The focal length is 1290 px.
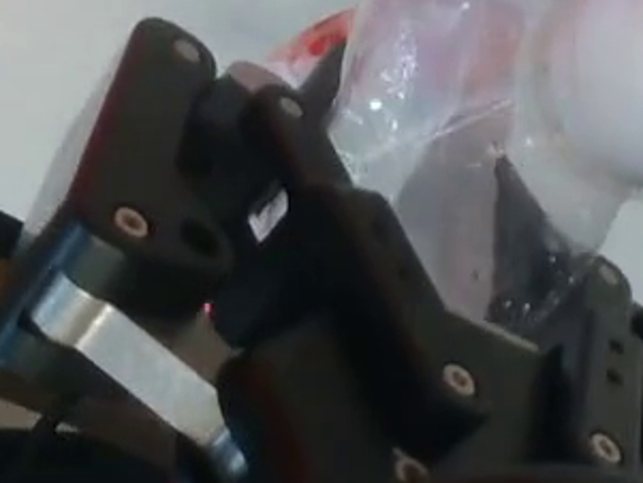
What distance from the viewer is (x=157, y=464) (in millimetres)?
1494

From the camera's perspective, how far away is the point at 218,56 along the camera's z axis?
451 mm

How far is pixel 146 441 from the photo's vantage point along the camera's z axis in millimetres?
1389

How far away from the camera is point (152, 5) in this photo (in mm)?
427

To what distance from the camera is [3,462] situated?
1.632 m

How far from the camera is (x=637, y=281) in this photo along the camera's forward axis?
57.2cm
